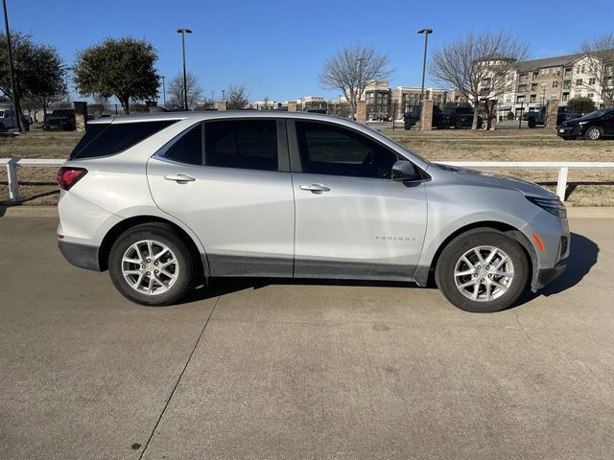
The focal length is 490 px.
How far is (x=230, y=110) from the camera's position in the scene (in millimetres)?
4625

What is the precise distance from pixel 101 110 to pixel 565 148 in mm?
33394

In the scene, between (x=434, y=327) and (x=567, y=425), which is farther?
(x=434, y=327)

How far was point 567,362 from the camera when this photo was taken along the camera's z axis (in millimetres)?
3525

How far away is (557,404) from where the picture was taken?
3014 mm

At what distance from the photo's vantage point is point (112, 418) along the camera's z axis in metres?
2.85

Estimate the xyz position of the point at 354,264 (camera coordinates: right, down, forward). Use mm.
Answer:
(422, 302, 4316)

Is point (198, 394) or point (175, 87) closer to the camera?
point (198, 394)

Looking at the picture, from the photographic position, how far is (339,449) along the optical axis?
2598mm

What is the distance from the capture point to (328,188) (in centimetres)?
420

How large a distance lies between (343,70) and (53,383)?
48277 millimetres

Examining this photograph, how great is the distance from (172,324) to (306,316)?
3.78ft

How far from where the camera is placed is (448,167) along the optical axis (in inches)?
200

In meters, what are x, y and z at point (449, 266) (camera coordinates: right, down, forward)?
(1.26, 0.33, 4.29)

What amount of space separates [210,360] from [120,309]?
4.57 ft

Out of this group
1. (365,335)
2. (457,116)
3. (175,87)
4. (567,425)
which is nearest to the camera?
(567,425)

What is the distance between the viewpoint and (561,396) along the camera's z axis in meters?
3.10

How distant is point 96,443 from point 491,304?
3308 millimetres

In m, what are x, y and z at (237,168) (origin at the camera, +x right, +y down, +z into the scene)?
(-0.62, -0.55, 4.31)

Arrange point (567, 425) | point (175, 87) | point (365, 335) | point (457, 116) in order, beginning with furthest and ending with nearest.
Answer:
point (175, 87)
point (457, 116)
point (365, 335)
point (567, 425)

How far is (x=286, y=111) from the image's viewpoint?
4.52 m

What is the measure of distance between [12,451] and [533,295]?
4.50 metres

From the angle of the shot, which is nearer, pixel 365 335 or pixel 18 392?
pixel 18 392
